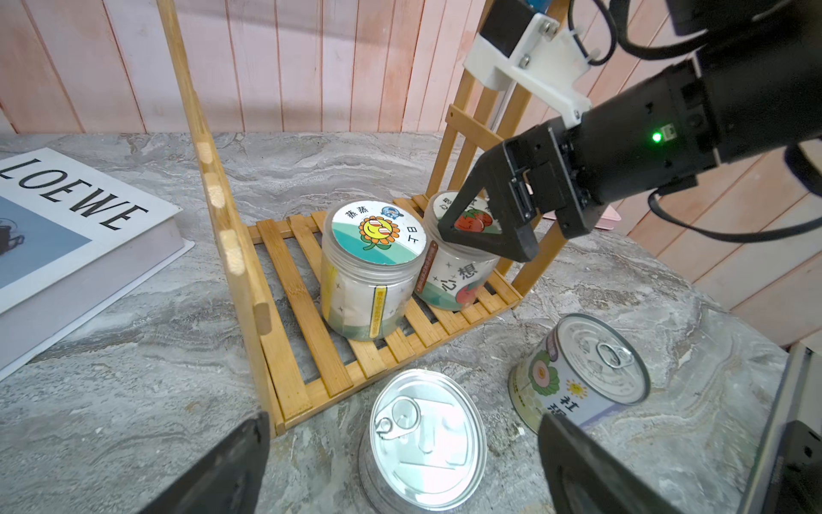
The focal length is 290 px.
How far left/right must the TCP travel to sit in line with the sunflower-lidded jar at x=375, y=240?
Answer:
left: 21 millimeters
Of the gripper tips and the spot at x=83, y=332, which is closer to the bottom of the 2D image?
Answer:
the gripper tips
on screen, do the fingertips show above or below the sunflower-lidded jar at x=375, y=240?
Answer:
below
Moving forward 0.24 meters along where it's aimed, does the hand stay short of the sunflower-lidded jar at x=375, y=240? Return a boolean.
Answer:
false
